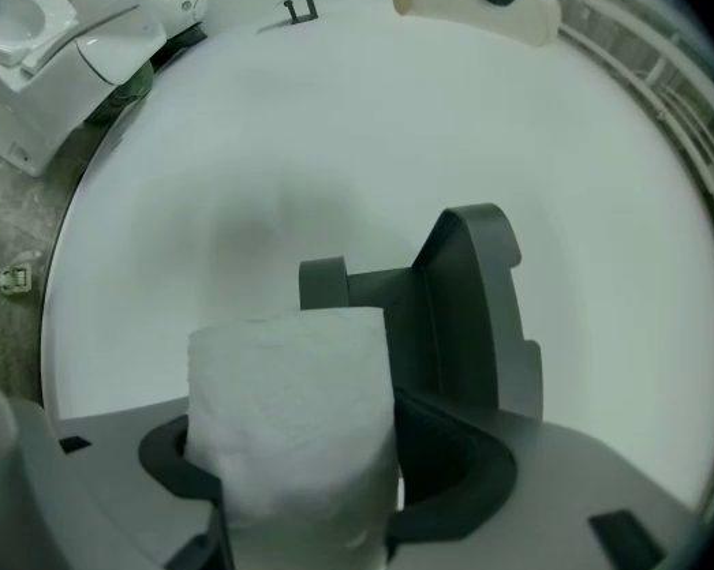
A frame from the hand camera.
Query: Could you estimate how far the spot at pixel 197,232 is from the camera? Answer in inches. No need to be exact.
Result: 8
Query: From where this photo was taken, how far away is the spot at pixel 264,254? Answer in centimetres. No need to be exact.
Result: 20
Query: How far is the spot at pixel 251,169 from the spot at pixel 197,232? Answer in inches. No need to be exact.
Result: 4
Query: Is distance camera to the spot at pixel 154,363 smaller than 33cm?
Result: yes
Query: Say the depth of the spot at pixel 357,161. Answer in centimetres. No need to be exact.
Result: 22
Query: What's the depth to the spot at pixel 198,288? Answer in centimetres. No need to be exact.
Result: 19
